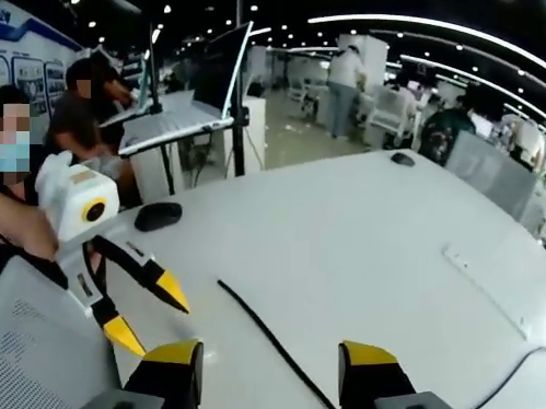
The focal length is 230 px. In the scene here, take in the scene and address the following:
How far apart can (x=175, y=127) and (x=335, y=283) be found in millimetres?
460

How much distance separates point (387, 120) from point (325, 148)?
932 millimetres

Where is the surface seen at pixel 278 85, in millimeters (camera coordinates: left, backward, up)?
(-148, -4809, 2724)

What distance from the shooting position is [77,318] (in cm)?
19.2

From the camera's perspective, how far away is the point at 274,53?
442.2cm

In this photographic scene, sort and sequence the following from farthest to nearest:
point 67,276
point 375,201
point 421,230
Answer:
point 375,201 → point 421,230 → point 67,276

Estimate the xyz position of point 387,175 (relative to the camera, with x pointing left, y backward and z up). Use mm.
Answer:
(-361, -665, 99)

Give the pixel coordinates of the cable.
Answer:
(263, 327)

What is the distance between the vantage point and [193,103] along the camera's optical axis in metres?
0.689

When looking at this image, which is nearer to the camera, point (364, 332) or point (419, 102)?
point (364, 332)

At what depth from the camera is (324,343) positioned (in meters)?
0.237

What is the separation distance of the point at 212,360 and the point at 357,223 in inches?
14.13

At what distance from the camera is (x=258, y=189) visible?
1.750 ft

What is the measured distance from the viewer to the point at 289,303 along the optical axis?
288 millimetres

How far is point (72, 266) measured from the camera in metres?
0.155

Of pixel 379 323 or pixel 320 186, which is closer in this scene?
pixel 379 323

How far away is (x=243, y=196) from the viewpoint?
50.9 cm

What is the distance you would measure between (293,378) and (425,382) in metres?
0.175
